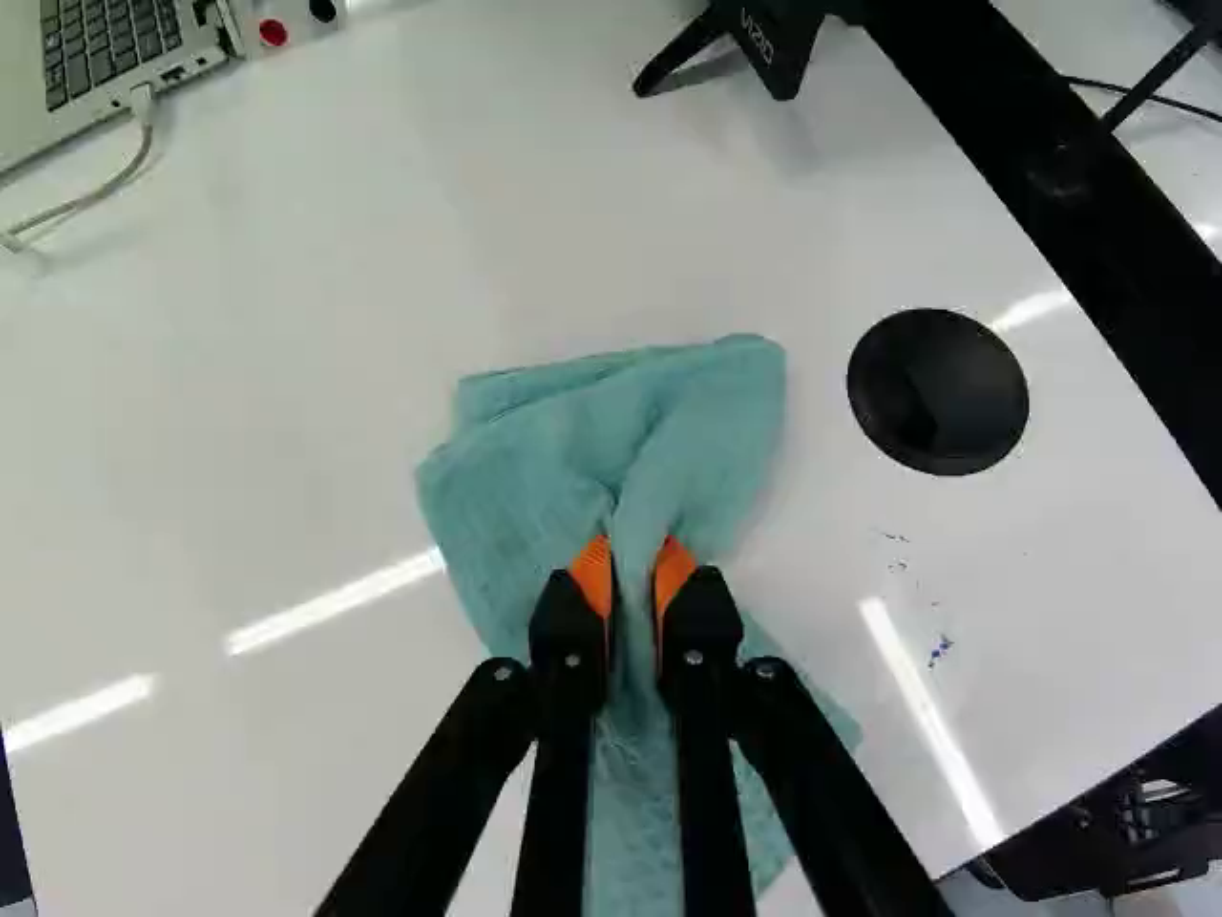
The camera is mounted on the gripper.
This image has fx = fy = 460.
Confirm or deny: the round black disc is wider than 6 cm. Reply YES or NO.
YES

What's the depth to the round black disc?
Approximately 22.6 cm

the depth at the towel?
Approximately 19.6 cm

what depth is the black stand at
Approximately 21.3 cm

